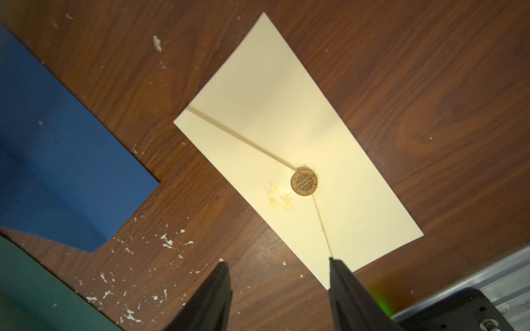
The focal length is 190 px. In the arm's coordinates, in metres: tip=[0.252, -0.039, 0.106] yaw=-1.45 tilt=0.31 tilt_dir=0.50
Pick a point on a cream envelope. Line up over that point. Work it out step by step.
Cream envelope: pixel (286, 129)
Going straight down, the gripper lands at: (280, 204)
Offset right in the image ≈ 0.004 m
Offset up in the image ≈ 0.067 m
Image right, in the arm's axes = (cos(yaw), sin(yaw)) = (cos(-1.45), sin(-1.45)) = (0.121, -0.993)
Image up, in the arm's axes = (-sin(yaw), cos(yaw)) = (0.993, 0.121)
Move = offset right × image right + offset up × image up = 0.004 × (0.121, -0.993) + 0.067 × (0.993, 0.121) = (0.067, 0.004) m
Goal = tip + move = (0.252, -0.039) + (0.067, 0.004) = (0.319, -0.035) m
Length of the move = √(0.067² + 0.004²) = 0.067 m
Lined up before the move (within 0.02 m)? 0.067 ≥ 0.02, so no
